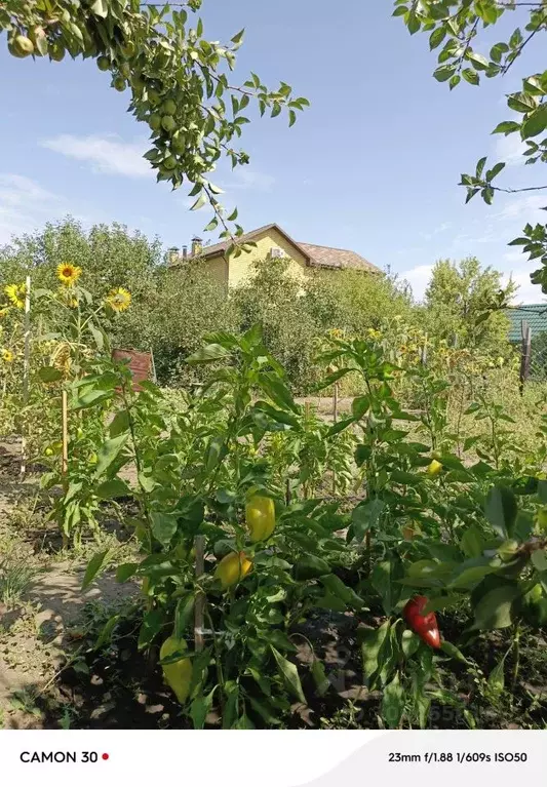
Along whichever side is longest, how long is the yellow bell pepper at 177,668?
0.4 ft, roughly.
please estimate depth for the red bell pepper at 422,621
Estimated at 4.6 ft.
How far does the camera sit from the yellow bell pepper at 177,668?
Its depth is about 4.7 ft.
